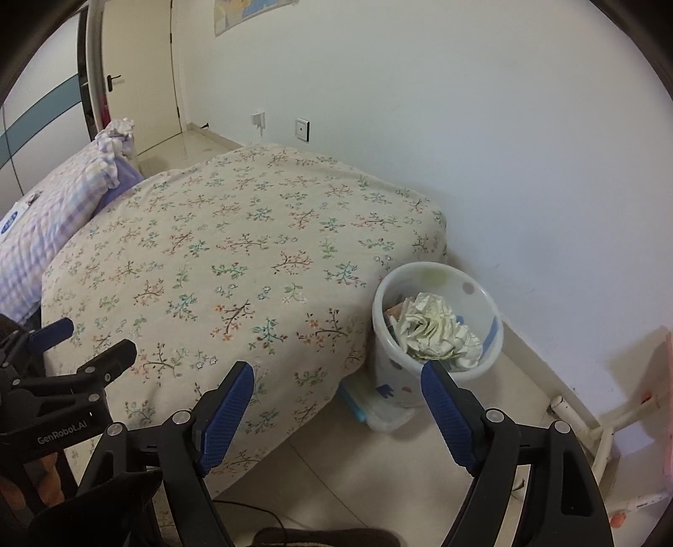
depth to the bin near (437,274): 0.379 meters
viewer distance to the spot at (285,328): 0.275 meters
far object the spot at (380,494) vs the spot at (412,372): the spot at (380,494)
